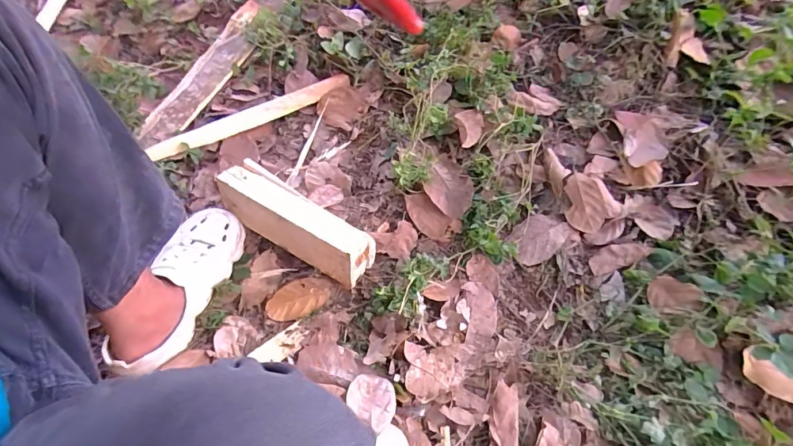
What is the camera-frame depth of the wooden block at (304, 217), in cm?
68.0
